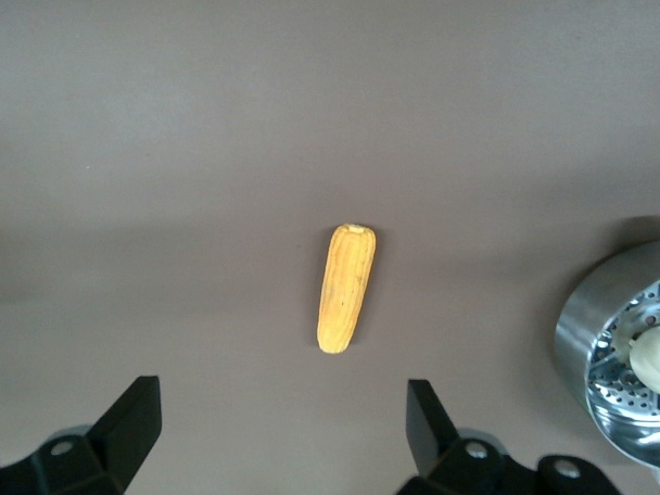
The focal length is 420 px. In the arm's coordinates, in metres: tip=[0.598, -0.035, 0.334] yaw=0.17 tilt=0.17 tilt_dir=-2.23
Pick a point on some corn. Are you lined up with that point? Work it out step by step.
Corn: at (352, 244)
Where the gripper would land: (340, 220)
Offset right in the picture ≈ 0.015 m
Offset up in the picture ≈ -0.018 m
Picture right, in the arm's axes = (cos(yaw), sin(yaw)) = (cos(0.17), sin(0.17)) = (0.986, 0.169)
Picture up, in the arm's axes = (-sin(yaw), cos(yaw)) = (-0.169, 0.986)
Move = offset right × picture right + offset up × picture up = 0.015 × (0.986, 0.169) + (-0.018) × (-0.169, 0.986) = (0.018, -0.015) m
Target = tip + move = (0.598, -0.035) + (0.018, -0.015) = (0.616, -0.050) m
Length of the move = √(0.018² + (-0.015)²) = 0.023 m
Lined up (within 0.02 m)? 0.023 ≥ 0.02, so no
